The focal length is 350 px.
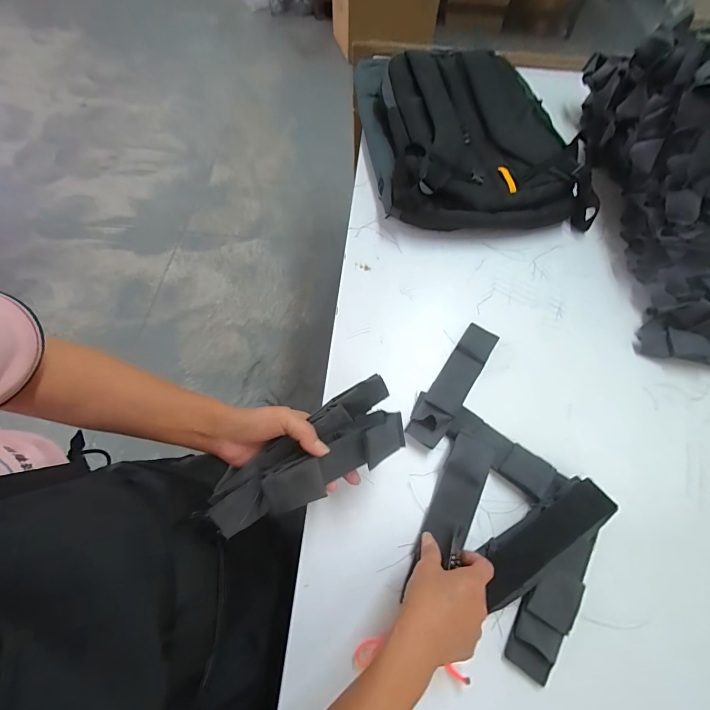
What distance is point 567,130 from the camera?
84.4 centimetres

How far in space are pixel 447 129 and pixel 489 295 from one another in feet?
1.104

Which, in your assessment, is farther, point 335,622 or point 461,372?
point 461,372

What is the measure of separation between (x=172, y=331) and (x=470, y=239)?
132.1cm

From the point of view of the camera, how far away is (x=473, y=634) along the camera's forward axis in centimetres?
30.9

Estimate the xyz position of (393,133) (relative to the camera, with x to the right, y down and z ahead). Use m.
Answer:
(0.079, -0.452, 0.719)

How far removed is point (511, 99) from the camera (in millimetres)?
727

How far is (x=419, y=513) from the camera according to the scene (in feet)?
1.356

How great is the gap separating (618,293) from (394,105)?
1.835 feet

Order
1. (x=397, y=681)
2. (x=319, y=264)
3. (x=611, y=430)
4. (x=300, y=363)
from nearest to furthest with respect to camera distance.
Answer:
(x=397, y=681) < (x=611, y=430) < (x=300, y=363) < (x=319, y=264)

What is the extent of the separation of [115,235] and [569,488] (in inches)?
89.68

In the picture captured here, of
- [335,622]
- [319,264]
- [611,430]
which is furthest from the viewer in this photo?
[319,264]

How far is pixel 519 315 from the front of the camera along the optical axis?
0.550 m

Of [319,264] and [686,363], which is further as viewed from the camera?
[319,264]

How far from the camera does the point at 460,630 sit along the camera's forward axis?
11.86 inches

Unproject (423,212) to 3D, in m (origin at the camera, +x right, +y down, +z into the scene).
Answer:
(0.113, -0.236, 0.583)

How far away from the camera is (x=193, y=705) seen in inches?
13.12

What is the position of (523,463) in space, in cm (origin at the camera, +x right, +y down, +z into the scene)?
(20.5, 13.3, 43.1)

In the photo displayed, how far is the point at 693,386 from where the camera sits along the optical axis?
50.6cm

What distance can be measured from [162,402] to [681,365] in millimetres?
683

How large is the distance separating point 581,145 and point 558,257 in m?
0.210

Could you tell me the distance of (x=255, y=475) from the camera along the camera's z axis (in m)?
0.324

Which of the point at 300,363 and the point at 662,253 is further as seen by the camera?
the point at 300,363
